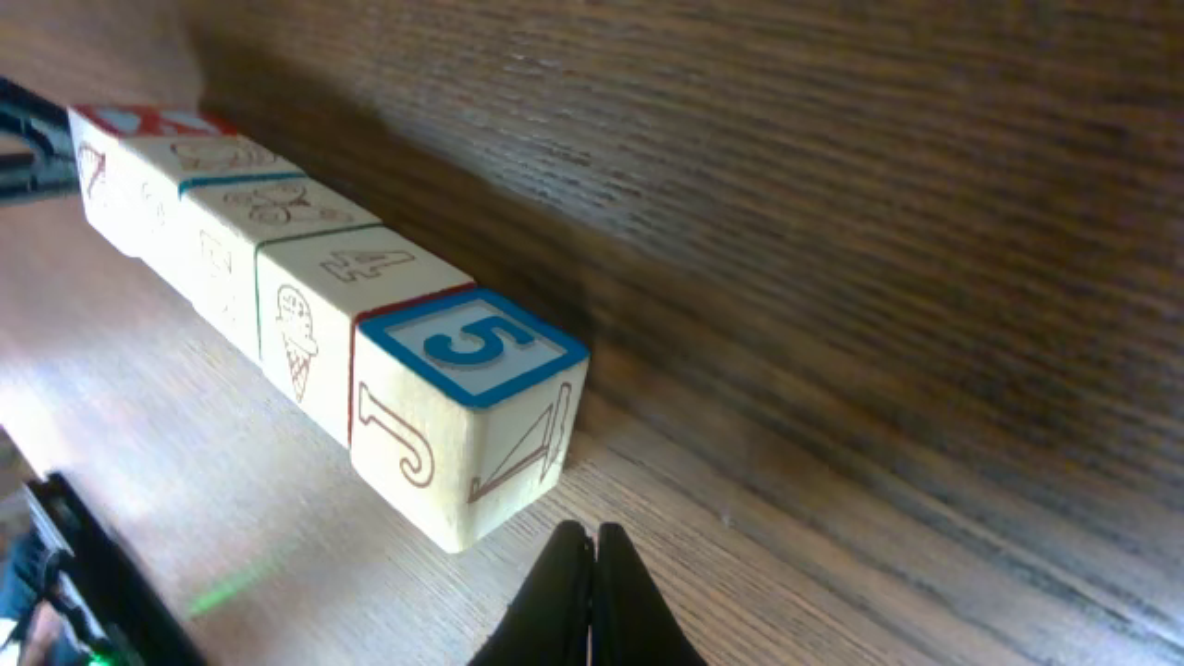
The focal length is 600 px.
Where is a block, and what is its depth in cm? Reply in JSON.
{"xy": [470, 372], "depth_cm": 9.4}
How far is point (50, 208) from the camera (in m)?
0.297
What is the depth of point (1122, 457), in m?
0.068
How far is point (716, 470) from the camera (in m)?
0.101
